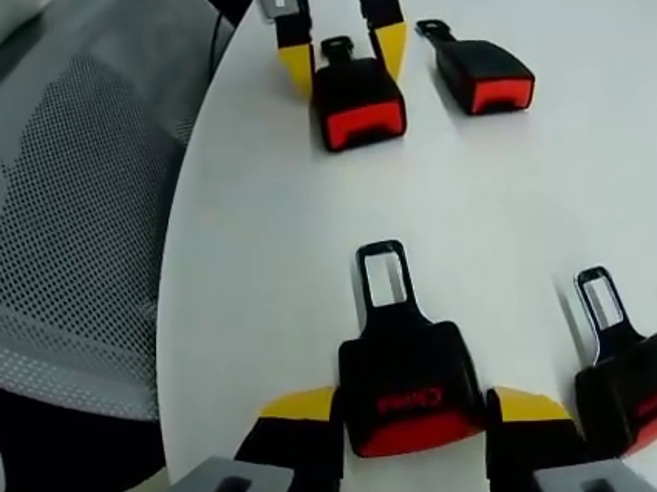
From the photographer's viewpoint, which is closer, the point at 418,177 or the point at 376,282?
the point at 376,282

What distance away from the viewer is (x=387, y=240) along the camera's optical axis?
16.0 cm

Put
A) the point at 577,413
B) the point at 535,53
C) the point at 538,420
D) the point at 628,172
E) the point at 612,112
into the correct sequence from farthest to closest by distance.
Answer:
the point at 535,53
the point at 612,112
the point at 628,172
the point at 577,413
the point at 538,420

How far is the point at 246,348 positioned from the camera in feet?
0.506

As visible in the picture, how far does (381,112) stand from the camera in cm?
17.8

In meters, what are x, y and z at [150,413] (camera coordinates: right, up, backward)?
(-0.106, -0.090, -0.149)

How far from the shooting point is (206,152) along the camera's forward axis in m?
0.238

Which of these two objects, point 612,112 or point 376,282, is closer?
point 376,282

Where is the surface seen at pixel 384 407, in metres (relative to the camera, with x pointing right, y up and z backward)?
(0.017, -0.055, -0.102)

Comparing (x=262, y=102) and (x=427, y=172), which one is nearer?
(x=427, y=172)

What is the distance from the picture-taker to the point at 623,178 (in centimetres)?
15.3

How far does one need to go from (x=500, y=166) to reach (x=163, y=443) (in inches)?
9.99

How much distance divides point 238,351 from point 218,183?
0.117 meters

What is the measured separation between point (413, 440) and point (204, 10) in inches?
18.53

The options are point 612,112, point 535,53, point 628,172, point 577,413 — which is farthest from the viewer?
point 535,53

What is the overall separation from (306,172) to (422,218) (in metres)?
0.079

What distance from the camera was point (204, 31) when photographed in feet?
1.076

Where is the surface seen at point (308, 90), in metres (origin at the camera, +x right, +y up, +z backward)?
(-0.018, 0.108, -0.214)

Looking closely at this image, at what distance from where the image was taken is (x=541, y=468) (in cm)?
5.3

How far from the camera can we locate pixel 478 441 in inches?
4.32

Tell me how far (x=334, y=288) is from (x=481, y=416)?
0.297ft

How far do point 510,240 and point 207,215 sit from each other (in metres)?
0.181

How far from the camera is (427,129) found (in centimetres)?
20.3
